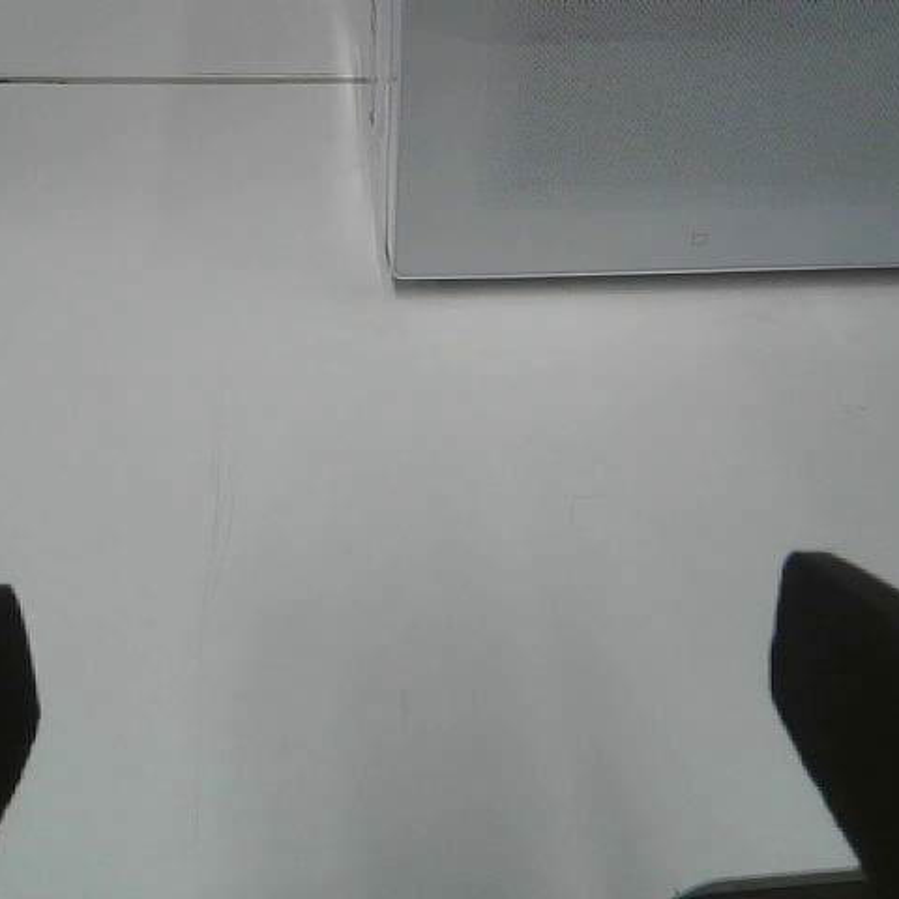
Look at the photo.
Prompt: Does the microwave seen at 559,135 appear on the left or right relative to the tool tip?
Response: Right.

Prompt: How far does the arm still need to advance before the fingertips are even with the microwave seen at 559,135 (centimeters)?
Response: 37.7 cm.

